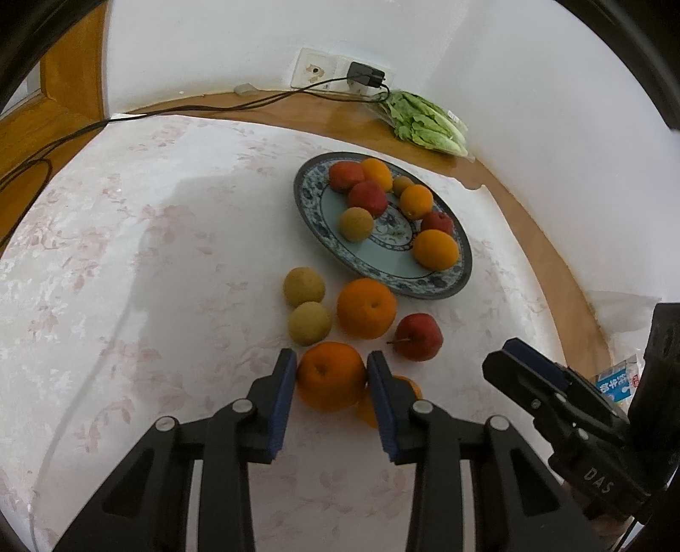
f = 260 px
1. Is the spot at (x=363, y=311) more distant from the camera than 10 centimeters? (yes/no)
yes
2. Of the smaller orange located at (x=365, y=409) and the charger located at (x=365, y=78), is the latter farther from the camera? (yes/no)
yes
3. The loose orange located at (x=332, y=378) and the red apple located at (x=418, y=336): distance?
6.4 centimeters
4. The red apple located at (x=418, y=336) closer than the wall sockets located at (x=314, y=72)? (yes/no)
yes
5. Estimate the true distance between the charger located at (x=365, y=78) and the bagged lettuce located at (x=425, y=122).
14.7 centimeters
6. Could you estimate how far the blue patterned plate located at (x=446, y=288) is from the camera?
19.2 centimeters
